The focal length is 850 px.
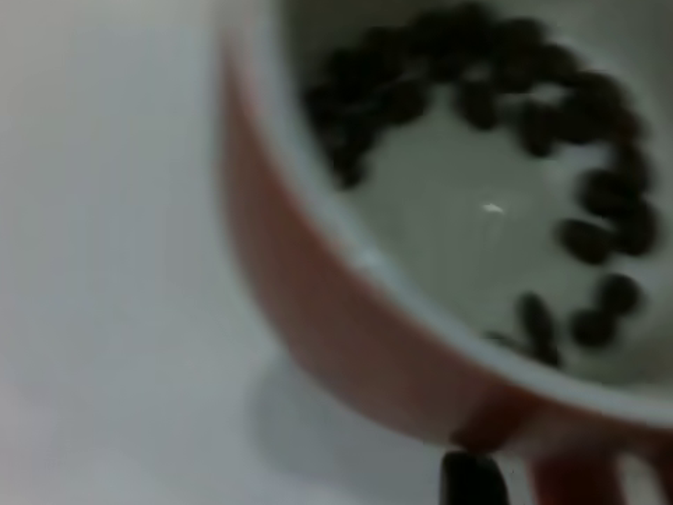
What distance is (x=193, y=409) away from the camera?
167 mm

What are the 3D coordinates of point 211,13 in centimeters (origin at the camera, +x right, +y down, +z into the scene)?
(-2.6, -4.9, 17.7)

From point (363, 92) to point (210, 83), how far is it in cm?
3.2

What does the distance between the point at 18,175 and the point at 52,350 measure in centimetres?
3.6

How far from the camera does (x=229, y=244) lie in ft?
0.563

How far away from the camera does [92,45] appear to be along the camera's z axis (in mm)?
174

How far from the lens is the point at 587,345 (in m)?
0.167

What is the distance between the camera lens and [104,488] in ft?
0.537

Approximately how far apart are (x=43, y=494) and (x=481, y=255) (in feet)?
0.318

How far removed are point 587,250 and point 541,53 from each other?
41 millimetres

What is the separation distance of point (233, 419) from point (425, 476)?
1.57 inches

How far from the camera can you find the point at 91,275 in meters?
0.169

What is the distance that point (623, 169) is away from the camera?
17.5 centimetres

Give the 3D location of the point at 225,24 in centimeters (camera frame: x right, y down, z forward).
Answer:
(-2.3, -4.7, 17.7)

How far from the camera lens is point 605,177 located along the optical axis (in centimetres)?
17.4

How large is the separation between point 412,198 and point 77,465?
0.084 meters

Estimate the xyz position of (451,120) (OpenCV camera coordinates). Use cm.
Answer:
(2.3, -2.7, 17.3)

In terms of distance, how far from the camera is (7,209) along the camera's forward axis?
0.169 metres
